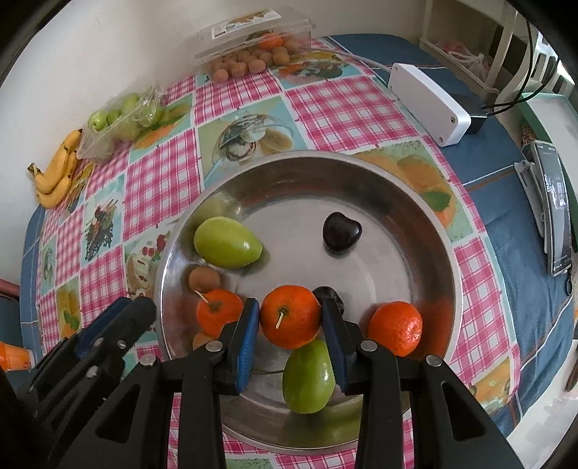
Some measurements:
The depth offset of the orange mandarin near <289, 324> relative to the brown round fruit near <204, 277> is -0.049 meters.
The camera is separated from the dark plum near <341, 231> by 0.159 meters.
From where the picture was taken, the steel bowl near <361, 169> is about 0.161 meters away.
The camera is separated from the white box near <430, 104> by 0.169 meters.
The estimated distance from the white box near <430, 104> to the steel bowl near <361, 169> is 0.140 meters.
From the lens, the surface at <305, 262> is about 0.181 meters away.
